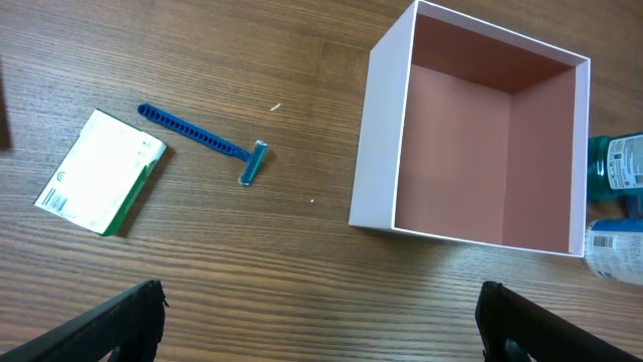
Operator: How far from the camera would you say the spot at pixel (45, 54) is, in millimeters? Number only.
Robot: 273
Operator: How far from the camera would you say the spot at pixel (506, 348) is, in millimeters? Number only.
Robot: 81
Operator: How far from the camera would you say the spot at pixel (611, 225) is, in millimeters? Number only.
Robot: 377
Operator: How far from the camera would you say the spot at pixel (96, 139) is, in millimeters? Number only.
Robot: 255
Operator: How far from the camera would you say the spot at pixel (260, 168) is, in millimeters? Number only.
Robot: 310
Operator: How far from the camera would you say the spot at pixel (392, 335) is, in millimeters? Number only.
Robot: 326
